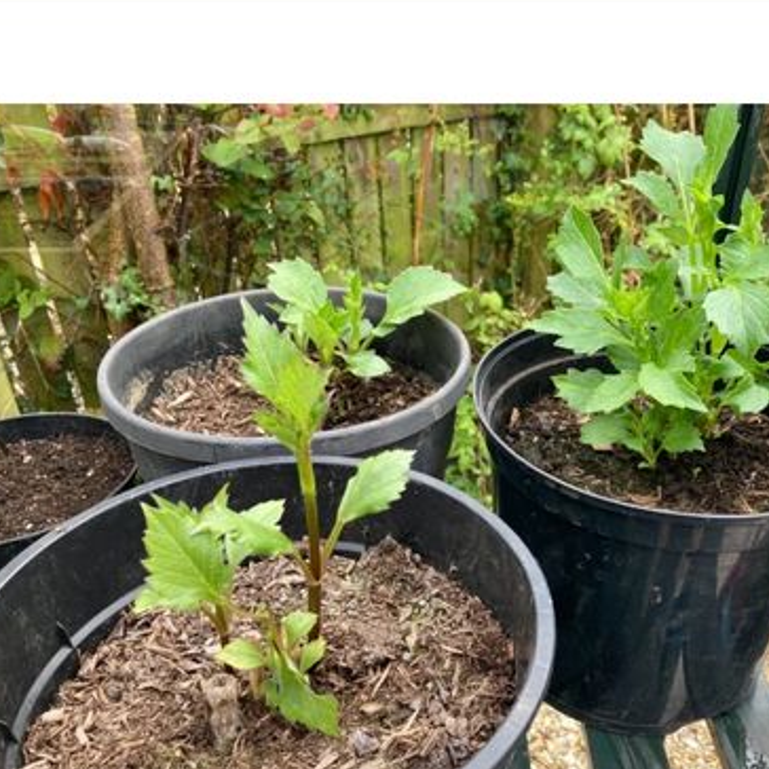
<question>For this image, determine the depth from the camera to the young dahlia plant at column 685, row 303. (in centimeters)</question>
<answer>Around 71.2 centimeters.</answer>
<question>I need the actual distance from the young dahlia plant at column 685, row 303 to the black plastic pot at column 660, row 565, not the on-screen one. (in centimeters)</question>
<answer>Around 16.3 centimeters.</answer>
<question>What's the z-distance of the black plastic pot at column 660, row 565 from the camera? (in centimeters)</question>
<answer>Around 65.6 centimeters.</answer>
